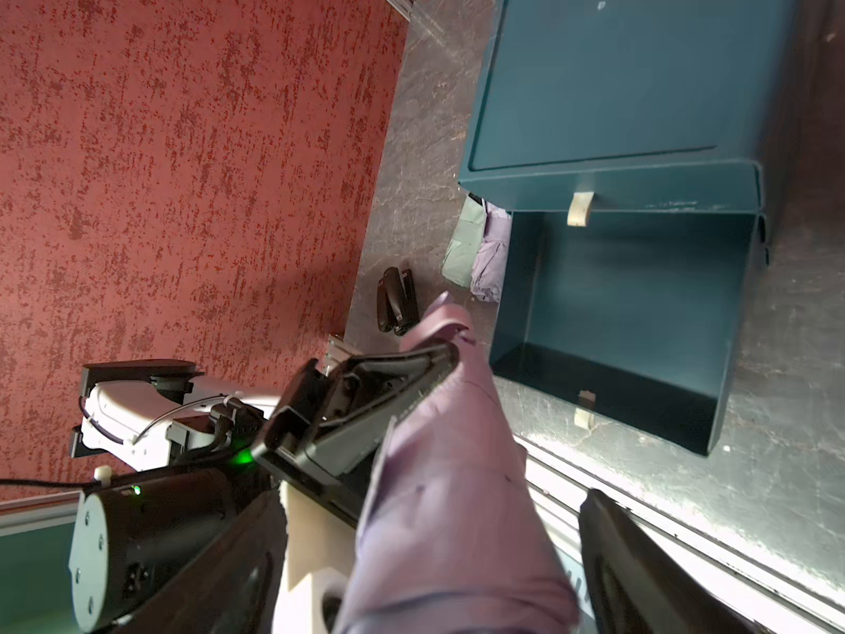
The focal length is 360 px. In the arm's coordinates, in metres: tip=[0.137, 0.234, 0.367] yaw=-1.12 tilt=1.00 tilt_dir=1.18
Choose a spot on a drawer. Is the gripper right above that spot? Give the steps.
Drawer: at (518, 285)
Going straight down, the gripper lands at: (659, 441)
Offset right in the picture ≈ -0.120 m
Offset up in the picture ≈ 0.135 m
Picture right, in the arm's axes = (cos(yaw), sin(yaw)) = (cos(-1.12), sin(-1.12)) = (0.436, -0.900)
Picture up, in the arm's axes = (-sin(yaw), cos(yaw)) = (0.900, 0.436)
Move = offset right · picture right + offset up · picture up = -0.120 · (0.436, -0.900) + 0.135 · (0.900, 0.436) = (0.069, 0.167) m
Target = tip + move = (0.137, 0.234) + (0.069, 0.167) = (0.206, 0.401) m
Length of the move = √(0.069² + 0.167²) = 0.181 m
Lined up (within 0.02 m)? 0.181 ≥ 0.02, so no
